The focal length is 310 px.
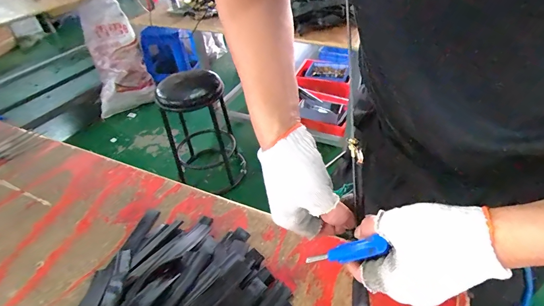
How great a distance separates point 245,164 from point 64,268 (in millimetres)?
1243

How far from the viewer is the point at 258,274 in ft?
1.490

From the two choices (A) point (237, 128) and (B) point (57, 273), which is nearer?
(B) point (57, 273)

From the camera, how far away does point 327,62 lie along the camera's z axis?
2172 millimetres

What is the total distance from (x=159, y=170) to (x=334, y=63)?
1.371 m

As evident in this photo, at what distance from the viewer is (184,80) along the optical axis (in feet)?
4.600

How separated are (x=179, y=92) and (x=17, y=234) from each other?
2.906 feet

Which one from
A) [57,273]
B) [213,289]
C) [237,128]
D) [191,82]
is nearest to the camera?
[213,289]

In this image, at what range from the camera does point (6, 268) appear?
49.8 centimetres

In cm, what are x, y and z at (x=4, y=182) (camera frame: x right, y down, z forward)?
(-56.7, 6.3, 66.0)

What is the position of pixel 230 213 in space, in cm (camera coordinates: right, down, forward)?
(-7.6, 11.0, 56.5)

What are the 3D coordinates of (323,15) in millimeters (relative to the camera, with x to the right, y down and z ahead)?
(192, -511, 1155)

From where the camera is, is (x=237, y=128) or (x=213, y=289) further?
(x=237, y=128)

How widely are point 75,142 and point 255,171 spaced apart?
1.344 meters

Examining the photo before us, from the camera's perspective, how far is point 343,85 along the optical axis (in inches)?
84.14

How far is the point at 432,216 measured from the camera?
0.276 metres

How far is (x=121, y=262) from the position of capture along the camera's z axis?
16.98 inches

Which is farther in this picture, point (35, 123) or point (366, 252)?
point (35, 123)

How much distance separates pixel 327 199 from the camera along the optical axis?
31.7 cm

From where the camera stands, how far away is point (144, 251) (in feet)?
1.593

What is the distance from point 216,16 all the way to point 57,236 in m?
1.066

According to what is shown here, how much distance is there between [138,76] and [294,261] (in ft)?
7.222

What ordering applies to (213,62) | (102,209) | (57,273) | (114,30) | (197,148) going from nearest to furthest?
(57,273)
(102,209)
(197,148)
(114,30)
(213,62)
